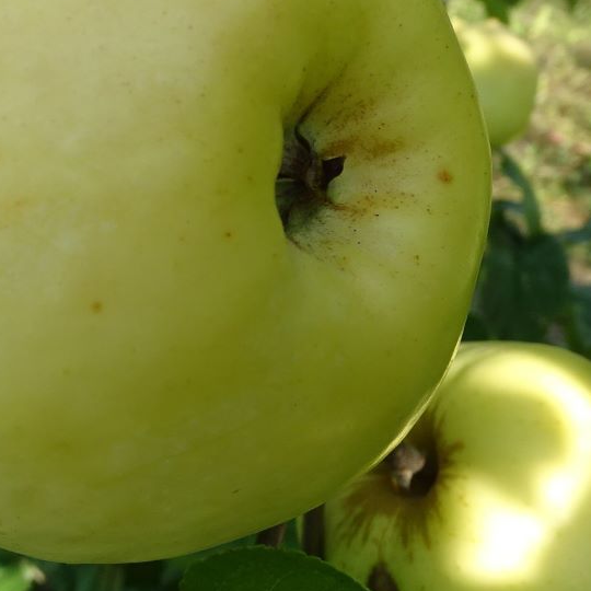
Can you tell how far the apple calyx at (x=302, y=176) is from the camera?
A: 679 mm B: 207 mm C: 457 mm D: 308 mm
B
Can you tell how far the yellow apple at (x=105, y=181) is from the camera?
A: 124 mm B: 86 mm C: 178 mm
C
Can you tell how far the surface at (x=317, y=195) is from the camera?
A: 350 mm B: 122 mm C: 207 mm
C
Can you tell how far the surface at (x=161, y=344) is from the camera?
A: 109 mm B: 180 mm
B
Can you tell how far the surface at (x=317, y=290) is from the camera?
A: 191 mm B: 367 mm C: 702 mm D: 1345 mm
A
Can you tell how far the surface at (x=30, y=281) is from the camera?
A: 311 mm B: 102 mm C: 179 mm
C
what's the real distance the apple calyx at (x=302, y=176) to the yellow apple at (x=105, y=181)
A: 139 mm B: 269 mm C: 72 mm D: 37 mm
D
